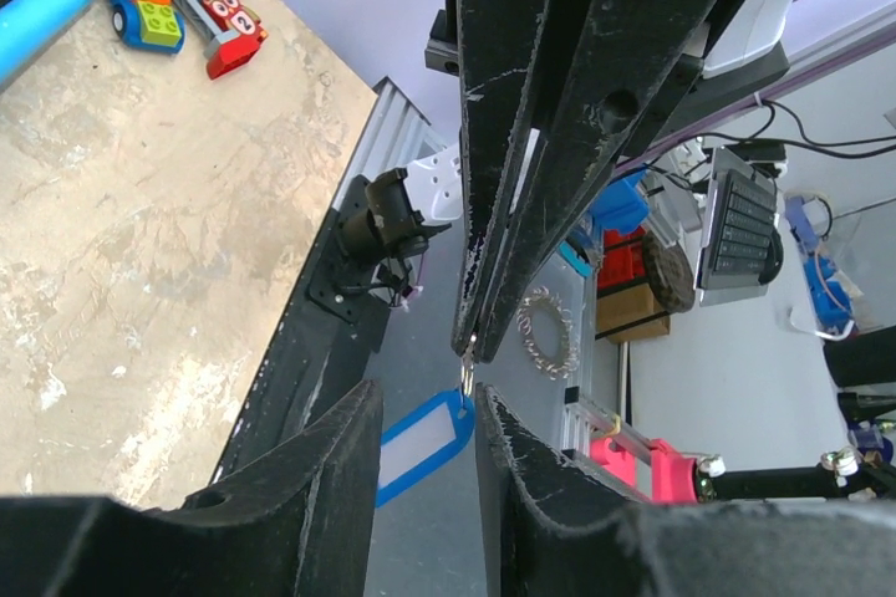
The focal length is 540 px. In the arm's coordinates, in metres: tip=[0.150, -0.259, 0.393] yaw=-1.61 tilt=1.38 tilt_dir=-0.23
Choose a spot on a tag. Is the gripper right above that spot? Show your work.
Tag: pixel (424, 445)
Where the gripper would land: (71, 499)
Error right in the image ~ 0.008 m
Error up in the image ~ -0.012 m (measured parallel to the ground, though from here the point appears above the landing spot)
Image right, in the arm's axes = (cos(yaw), sin(yaw)) = (cos(-1.61), sin(-1.61)) = (-0.039, -0.999)
Image up, in the arm's axes = (-sin(yaw), cos(yaw)) = (0.999, -0.039)
Move = error right * image right + error up * image up = 0.008 * (-0.039, -0.999) + (-0.012) * (0.999, -0.039) = (-0.012, -0.008) m
Goal = tip + move = (0.150, -0.259) + (-0.012, -0.008) = (0.138, -0.267) m
Distance to move = sqrt((-0.012)**2 + (-0.008)**2) = 0.014 m
Lined up (within 0.02 m)? 0.014 < 0.02, so yes
